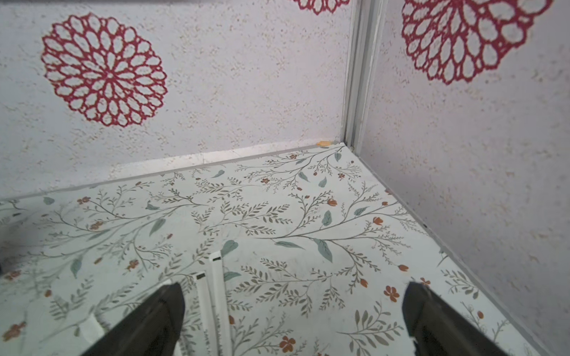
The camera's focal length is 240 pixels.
**Question:** What's the range from the camera to the spot at (x=516, y=64)?
**Answer:** 9.4 inches

**Question:** What's the range from the camera to the spot at (x=488, y=155)?
**Answer:** 11.2 inches

**Question:** What's the range from the camera to the spot at (x=439, y=36)?
**Answer:** 12.4 inches

**Question:** What's the range from the camera to the spot at (x=399, y=32)?
**Answer:** 14.7 inches

**Question:** What's the range from the camera to the spot at (x=381, y=269)?
**Answer:** 12.2 inches

